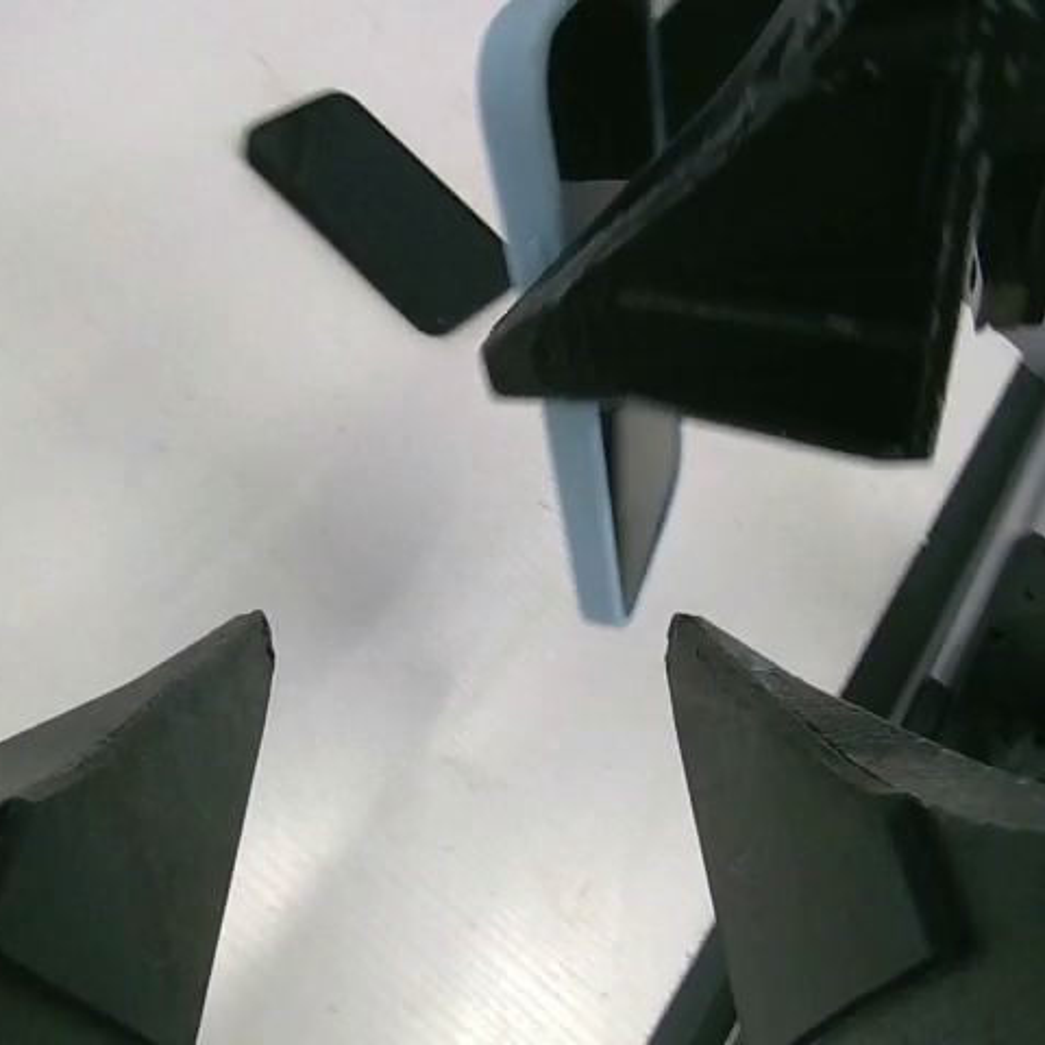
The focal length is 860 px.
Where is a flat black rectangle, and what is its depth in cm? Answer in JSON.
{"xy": [375, 212], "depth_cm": 44.1}
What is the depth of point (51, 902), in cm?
7.4
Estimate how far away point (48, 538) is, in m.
0.328
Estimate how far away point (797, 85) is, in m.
0.111
